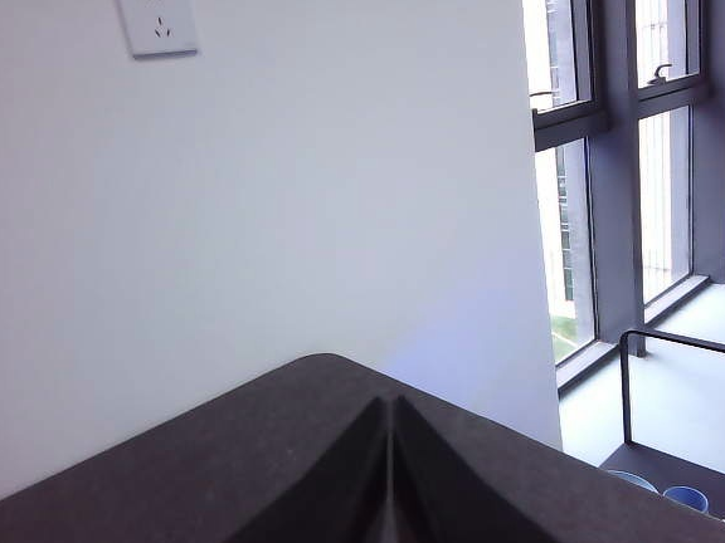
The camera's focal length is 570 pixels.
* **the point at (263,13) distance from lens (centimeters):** 80.1
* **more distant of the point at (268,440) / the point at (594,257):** point at (594,257)
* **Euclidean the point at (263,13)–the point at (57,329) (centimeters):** 49.7
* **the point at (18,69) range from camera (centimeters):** 64.9
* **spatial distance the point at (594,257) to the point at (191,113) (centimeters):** 169.9
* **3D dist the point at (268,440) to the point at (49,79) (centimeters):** 49.8
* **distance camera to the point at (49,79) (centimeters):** 66.8
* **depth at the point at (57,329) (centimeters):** 71.6
